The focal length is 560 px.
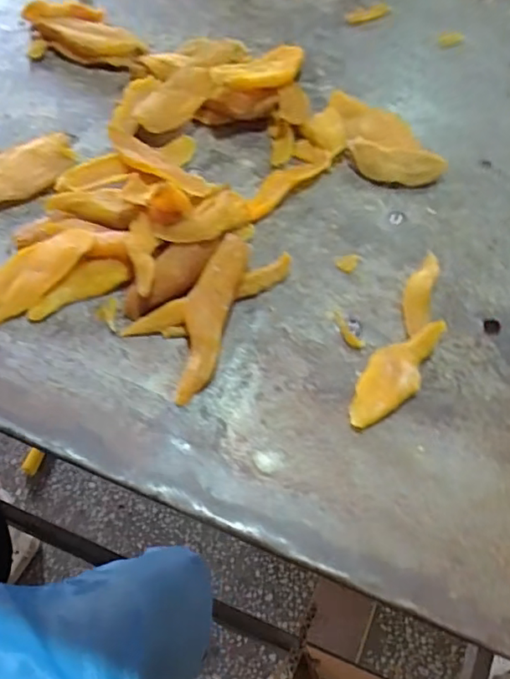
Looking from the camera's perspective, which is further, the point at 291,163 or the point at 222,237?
the point at 291,163

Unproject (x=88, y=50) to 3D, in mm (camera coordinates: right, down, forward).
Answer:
(-166, -263, 615)

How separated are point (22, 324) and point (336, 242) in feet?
0.81

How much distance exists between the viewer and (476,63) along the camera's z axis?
26.37 inches

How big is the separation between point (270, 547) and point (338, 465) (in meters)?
0.07

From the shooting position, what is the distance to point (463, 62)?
678 millimetres

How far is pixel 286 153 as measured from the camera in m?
0.54

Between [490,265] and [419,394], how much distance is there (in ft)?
0.49

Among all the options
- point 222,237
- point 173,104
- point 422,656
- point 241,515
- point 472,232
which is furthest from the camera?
point 422,656

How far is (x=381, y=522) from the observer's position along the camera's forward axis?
12.22 inches

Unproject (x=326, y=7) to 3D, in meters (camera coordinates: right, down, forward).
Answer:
(0.074, -0.349, 0.744)

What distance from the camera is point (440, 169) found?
537 mm

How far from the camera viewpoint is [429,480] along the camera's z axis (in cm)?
33.4

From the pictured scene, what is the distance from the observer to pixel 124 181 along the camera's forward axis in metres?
0.47

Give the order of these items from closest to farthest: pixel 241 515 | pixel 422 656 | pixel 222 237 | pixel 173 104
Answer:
pixel 241 515, pixel 222 237, pixel 173 104, pixel 422 656

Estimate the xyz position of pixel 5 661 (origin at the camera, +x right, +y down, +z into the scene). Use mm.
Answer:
(-210, 271, 401)

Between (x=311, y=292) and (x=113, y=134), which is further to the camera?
(x=113, y=134)

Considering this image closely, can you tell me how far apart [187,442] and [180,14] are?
552mm

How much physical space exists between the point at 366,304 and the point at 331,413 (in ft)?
0.34

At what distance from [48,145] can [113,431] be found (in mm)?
284

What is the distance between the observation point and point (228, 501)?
31.0 cm

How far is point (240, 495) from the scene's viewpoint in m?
0.31

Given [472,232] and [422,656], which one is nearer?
[472,232]
